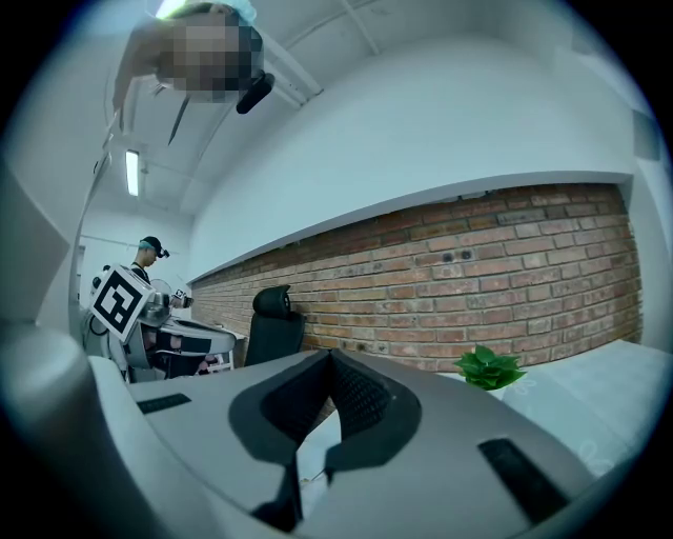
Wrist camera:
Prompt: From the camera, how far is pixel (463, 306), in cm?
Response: About 48.2 centimetres.

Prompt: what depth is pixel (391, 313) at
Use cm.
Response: About 62.3 centimetres.

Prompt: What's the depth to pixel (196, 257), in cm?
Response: About 221.7 centimetres.

